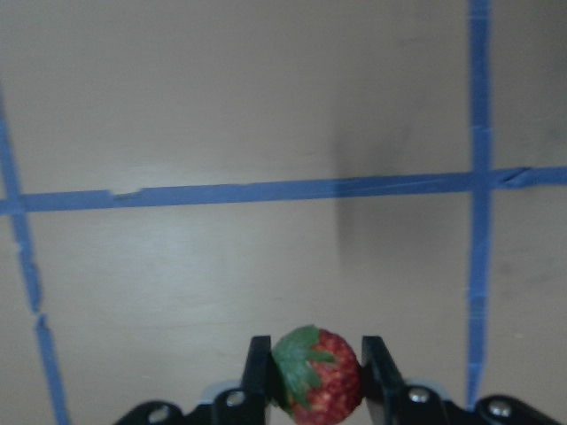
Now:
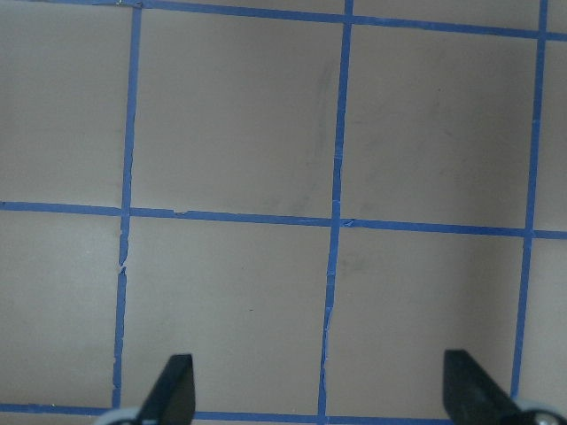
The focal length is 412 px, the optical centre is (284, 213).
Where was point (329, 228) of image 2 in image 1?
[466, 196]
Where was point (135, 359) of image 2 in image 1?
out of view
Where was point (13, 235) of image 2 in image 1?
out of view
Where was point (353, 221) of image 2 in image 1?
[524, 174]
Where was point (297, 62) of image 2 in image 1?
out of view
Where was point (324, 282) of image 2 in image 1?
[462, 313]
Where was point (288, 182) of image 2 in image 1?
[360, 99]
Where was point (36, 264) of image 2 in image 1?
out of view
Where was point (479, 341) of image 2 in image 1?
out of view
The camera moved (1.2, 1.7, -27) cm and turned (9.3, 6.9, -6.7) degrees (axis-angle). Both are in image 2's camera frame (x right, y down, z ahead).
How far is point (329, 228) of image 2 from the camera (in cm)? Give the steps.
Same point in image 1: (466, 196)
Lens distortion: small
With the camera's turn undone = (466, 196) rotated by (-9.3, -6.9, 6.7) degrees = (408, 280)
Parallax in x = 408 - 329 = 79 px
Pixels from centre = 408 - 284 = 124 px
Depth = (focal length * move right - pixels from centre * move ahead) / parallax = (412 * 1.2 - 124 * (-27)) / 79 = (494.4 - (-3348)) / 79 = 3842.4 / 79 = 48.6 cm
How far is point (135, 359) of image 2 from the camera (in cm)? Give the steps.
Same point in image 1: out of view, so can't triangulate
Estimated depth ≈ 47.8 cm
